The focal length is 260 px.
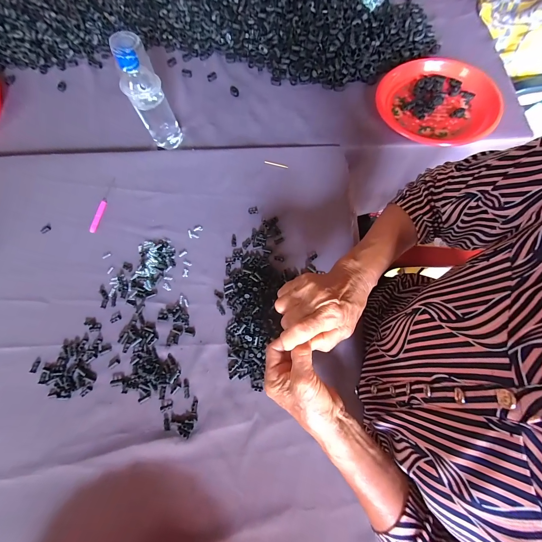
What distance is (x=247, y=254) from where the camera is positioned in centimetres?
44.2

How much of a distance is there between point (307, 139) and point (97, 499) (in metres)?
0.666

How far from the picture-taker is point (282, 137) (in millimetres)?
546

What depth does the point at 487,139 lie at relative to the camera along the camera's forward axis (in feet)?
1.713

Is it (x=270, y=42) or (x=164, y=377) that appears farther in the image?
(x=270, y=42)

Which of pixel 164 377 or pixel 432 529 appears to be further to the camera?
pixel 164 377

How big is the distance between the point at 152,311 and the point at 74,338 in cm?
12.4

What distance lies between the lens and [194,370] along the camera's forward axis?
1.265ft

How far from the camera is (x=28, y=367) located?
396 mm

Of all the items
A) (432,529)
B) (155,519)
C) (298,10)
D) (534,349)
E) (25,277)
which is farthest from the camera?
(298,10)

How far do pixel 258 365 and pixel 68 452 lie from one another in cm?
28.2

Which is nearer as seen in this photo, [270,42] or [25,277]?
[25,277]

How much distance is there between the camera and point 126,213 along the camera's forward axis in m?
0.481

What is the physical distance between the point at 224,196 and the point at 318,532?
1.661 feet

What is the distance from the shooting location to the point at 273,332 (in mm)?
381

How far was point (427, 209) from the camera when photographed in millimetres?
336

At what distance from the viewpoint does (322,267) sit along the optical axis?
437 millimetres

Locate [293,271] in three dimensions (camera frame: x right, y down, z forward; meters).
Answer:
(0.038, 0.001, 0.432)

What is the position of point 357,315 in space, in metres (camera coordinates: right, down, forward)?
(0.098, 0.050, 0.298)

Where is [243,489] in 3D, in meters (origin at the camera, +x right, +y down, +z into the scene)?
(-0.035, 0.278, 0.333)

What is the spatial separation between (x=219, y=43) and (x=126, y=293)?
0.631 m

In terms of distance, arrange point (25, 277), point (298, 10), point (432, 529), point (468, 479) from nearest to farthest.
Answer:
point (468, 479) < point (432, 529) < point (25, 277) < point (298, 10)

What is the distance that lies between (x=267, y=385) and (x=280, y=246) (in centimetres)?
23.4
